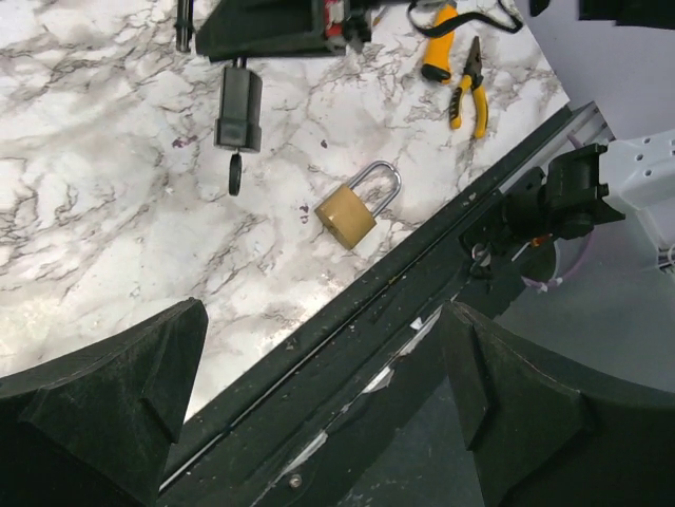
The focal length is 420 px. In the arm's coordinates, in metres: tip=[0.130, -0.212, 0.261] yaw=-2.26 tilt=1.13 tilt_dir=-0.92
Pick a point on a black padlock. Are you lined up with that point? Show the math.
Black padlock: at (238, 106)
Going straight down, the gripper lands at: (210, 331)
Error right in the image ~ -0.016 m (as if seen from straight overhead; perspective puts the point's pixel right of the landing spot)
Error up in the image ~ 0.131 m
Image right, in the arm's axes = (cos(yaw), sin(yaw)) = (cos(-2.26), sin(-2.26)) = (-0.636, -0.772)
Image up, in the arm's axes = (-sin(yaw), cos(yaw)) = (0.772, -0.636)
Move = error right * image right + error up * image up = -0.016 * (-0.636, -0.772) + 0.131 * (0.772, -0.636) = (0.111, -0.071) m
Goal = tip + move = (0.130, -0.212) + (0.111, -0.071) = (0.241, -0.283) m
Length of the move = sqrt(0.111**2 + (-0.071)**2) = 0.132 m
Lined up (within 0.02 m)? 0.132 >= 0.02, so no
